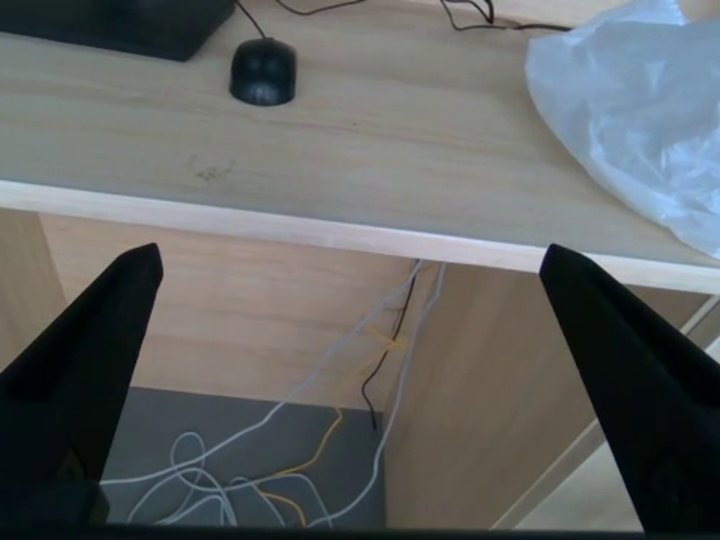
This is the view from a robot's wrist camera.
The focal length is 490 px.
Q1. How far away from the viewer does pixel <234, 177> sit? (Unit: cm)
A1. It's roughly 28.5 centimetres from the lens.

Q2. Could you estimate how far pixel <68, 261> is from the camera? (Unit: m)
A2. Its depth is about 0.920 metres.

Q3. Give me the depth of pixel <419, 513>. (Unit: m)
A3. The camera is 0.925 metres from pixel <419, 513>.

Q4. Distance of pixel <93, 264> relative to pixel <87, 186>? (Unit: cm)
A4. Close to 77.4 centimetres.

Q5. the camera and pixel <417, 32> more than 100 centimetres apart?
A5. no

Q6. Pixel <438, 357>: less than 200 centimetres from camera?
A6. yes

